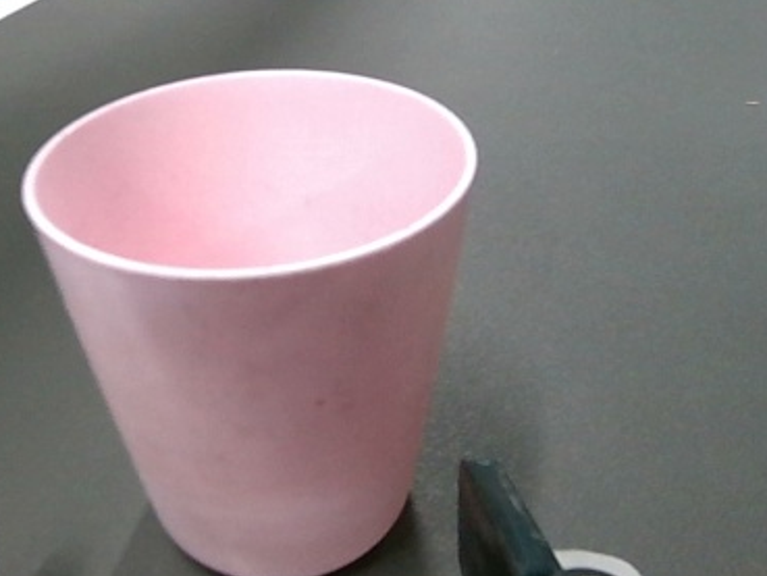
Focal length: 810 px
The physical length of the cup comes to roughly 98 mm.
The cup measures 66 mm across.
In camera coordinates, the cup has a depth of 111 mm.
